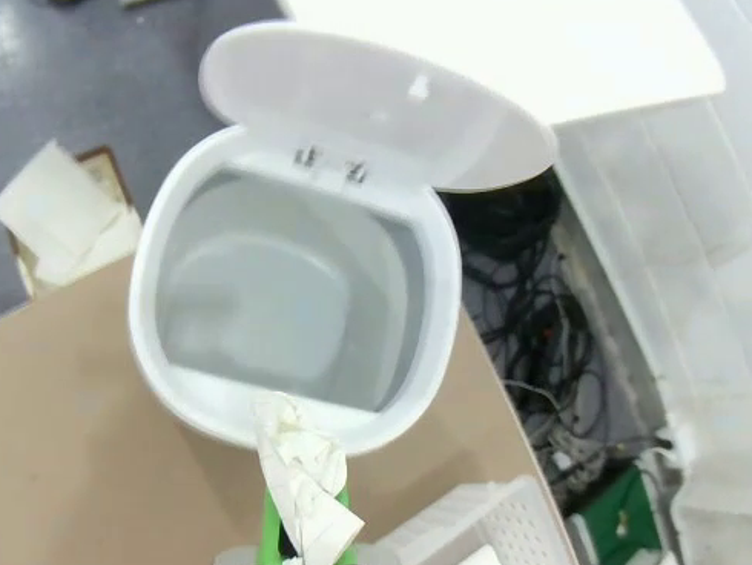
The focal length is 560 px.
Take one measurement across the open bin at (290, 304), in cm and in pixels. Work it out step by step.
Actual size ≈ 13.2 cm
Edge pixels: (164, 182), (459, 309)
Size in the image = √((459 - 164)² + (309 - 182)²) = 321 px
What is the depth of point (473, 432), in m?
0.377
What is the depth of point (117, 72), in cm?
123.1
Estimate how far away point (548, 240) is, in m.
1.463
